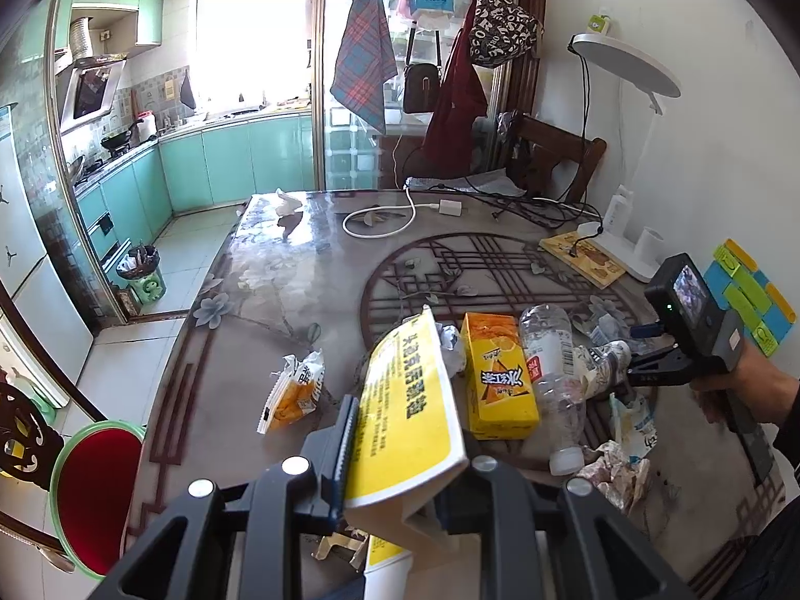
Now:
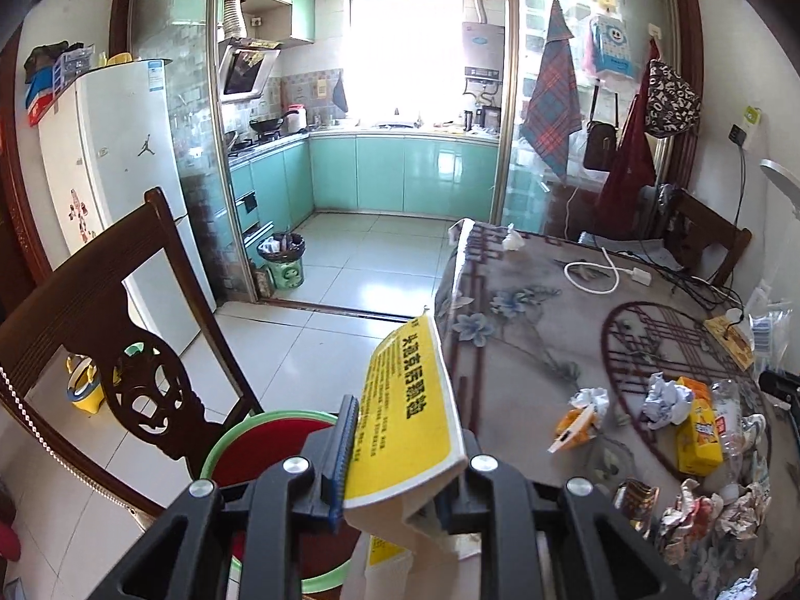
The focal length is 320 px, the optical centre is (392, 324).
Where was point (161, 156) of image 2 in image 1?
[14, 203]
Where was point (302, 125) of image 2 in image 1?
[152, 131]
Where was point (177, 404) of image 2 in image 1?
[39, 441]
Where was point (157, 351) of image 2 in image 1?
[11, 398]
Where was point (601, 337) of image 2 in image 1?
[365, 286]
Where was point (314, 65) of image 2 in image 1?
[162, 67]
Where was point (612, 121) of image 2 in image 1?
[433, 60]
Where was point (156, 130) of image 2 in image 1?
[8, 178]
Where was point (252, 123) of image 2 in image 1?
[104, 142]
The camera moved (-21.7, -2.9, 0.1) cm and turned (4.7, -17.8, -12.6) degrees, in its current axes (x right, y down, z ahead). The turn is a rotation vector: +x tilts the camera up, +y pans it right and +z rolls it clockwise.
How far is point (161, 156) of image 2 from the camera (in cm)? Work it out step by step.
Same point in image 1: (14, 203)
Lens distortion: too large to triangulate
Depth ≈ 100.2 cm
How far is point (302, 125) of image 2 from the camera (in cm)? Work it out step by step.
Same point in image 1: (152, 131)
Lens distortion: too large to triangulate
Depth ≈ 242.6 cm
